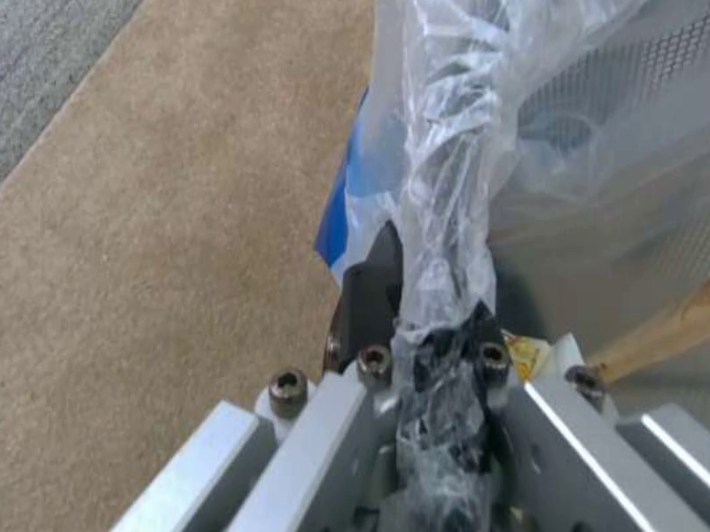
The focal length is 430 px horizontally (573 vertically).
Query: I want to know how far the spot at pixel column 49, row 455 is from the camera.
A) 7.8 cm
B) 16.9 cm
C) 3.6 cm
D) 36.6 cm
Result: D)
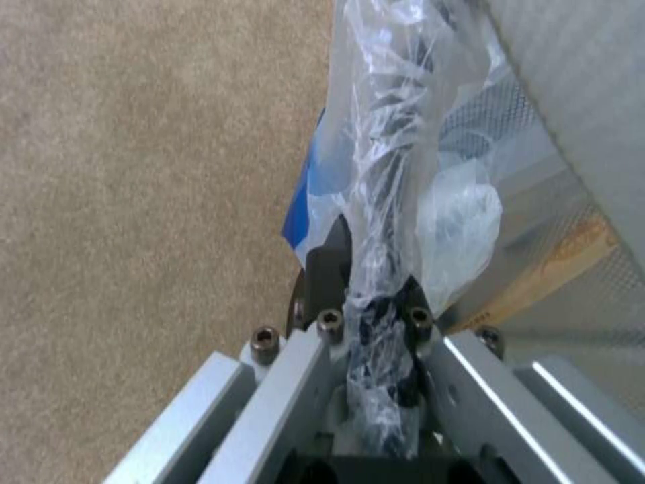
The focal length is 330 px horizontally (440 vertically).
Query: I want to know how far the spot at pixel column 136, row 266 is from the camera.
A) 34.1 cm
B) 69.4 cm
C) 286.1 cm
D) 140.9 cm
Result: A)
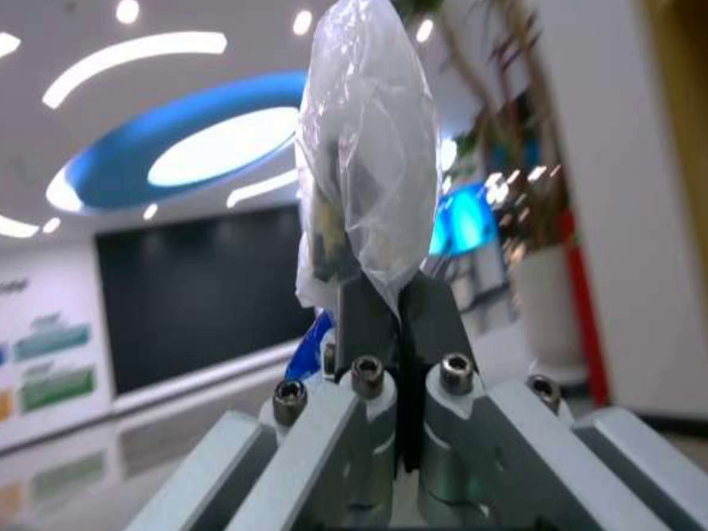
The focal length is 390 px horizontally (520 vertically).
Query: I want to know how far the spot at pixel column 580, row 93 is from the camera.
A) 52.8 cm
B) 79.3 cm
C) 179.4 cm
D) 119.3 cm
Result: D)
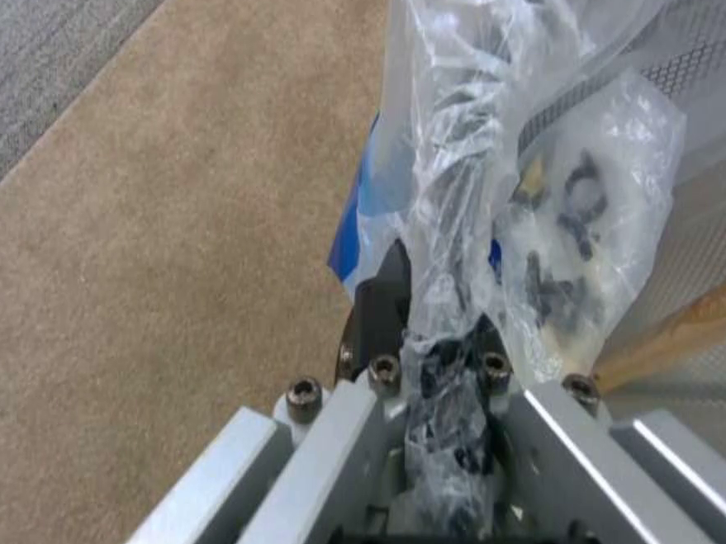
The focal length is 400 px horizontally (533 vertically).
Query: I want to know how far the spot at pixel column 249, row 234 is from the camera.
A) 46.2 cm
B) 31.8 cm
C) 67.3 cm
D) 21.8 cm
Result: A)
